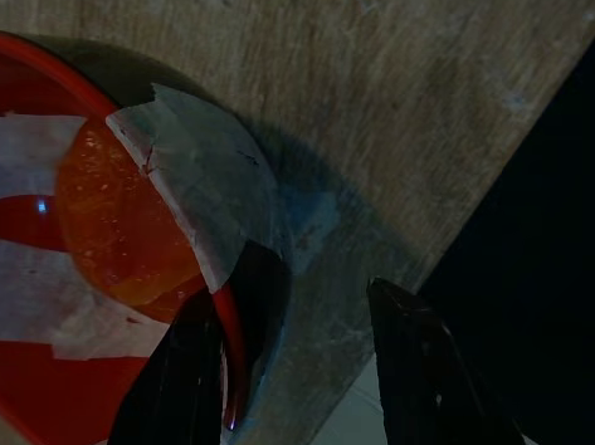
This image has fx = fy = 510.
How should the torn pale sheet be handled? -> Gently, to avoid tearing it further.
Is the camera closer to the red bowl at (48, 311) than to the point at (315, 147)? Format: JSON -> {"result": false}
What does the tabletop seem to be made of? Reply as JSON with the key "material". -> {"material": "wood"}
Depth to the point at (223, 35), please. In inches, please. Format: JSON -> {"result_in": 5.4}
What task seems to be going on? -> The gripper seems to be grasping the rim of the red container and the pale sheet over it.
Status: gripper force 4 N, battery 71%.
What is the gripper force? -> The gripper force is 4 N.
